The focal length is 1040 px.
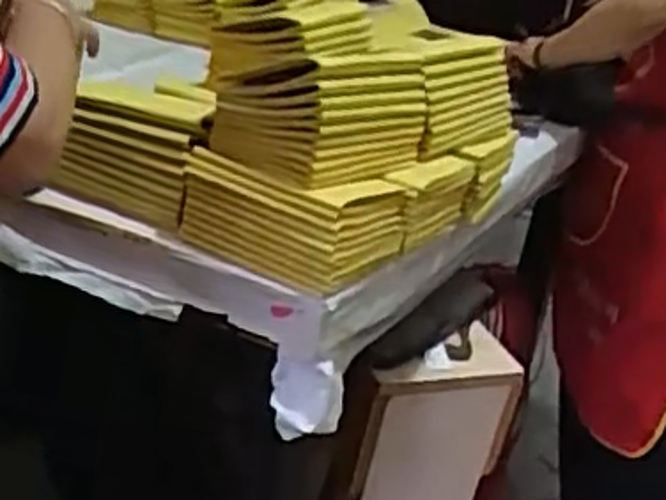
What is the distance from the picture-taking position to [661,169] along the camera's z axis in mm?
1329

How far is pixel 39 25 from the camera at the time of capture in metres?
0.96

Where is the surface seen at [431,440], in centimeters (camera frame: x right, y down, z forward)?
(11.2, 21.8, 119.5)

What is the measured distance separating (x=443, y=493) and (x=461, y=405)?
114mm

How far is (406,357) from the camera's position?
118.3 centimetres

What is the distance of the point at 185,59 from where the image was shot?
1.40m

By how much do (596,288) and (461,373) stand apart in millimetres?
340

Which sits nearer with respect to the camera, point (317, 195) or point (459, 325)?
point (317, 195)

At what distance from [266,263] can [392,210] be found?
118 mm

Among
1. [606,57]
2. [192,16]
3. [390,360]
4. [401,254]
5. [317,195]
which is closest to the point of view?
[317,195]

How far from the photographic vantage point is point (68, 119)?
0.94 m

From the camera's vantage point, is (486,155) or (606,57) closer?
(486,155)

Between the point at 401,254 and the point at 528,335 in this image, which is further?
the point at 528,335

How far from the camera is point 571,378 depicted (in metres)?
1.49

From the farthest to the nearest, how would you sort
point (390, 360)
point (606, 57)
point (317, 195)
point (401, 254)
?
point (606, 57) → point (390, 360) → point (401, 254) → point (317, 195)

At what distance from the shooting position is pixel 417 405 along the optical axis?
118.3cm

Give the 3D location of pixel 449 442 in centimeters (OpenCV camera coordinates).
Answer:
(13.2, 22.0, 119.9)

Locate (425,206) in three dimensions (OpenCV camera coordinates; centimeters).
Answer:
(8.3, -3.9, 94.5)

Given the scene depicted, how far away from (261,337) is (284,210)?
11.2 cm

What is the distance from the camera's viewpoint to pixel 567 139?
1374 mm

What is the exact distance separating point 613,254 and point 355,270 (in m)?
0.66

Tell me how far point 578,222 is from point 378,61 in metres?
0.63

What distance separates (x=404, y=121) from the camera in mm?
947
